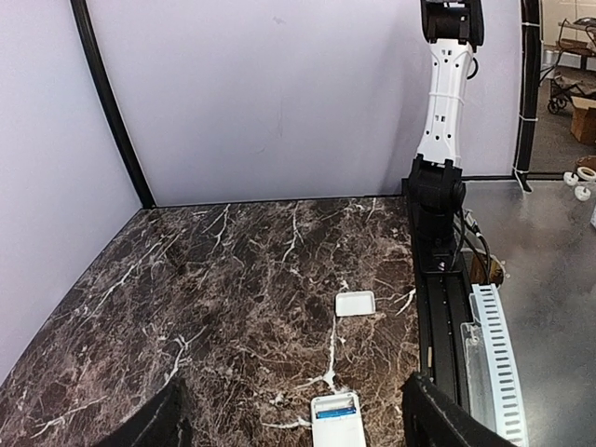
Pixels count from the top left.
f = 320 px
(1) Under 35 cm from the camera, point <215, 154>? (Y/N)
Solution: N
(2) Under 100 cm from the camera, point <482, 253>? (Y/N)
Solution: Y
(3) Under 30 cm from the camera, point <321, 46>? (Y/N)
Solution: N
(4) Under 20 cm from the camera, point <451, 284>? (Y/N)
Solution: N
(5) Under 90 cm from the camera, point <410, 135>? (Y/N)
Solution: Y
(6) Under 100 cm from the camera, point <150, 92>? (Y/N)
Solution: Y
(7) Where along the depth axis is point <96, 284>, counting from the camera in centimetres?
Solution: 60.3 cm
